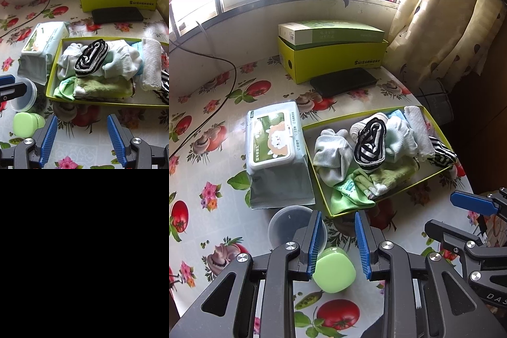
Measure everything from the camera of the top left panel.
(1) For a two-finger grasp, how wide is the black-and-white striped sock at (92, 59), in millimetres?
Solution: 43
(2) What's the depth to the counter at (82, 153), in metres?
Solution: 0.215
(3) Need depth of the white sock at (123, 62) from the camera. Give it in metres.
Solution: 0.196
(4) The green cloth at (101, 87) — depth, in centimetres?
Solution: 20.5
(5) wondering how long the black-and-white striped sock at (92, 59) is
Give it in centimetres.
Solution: 8.1
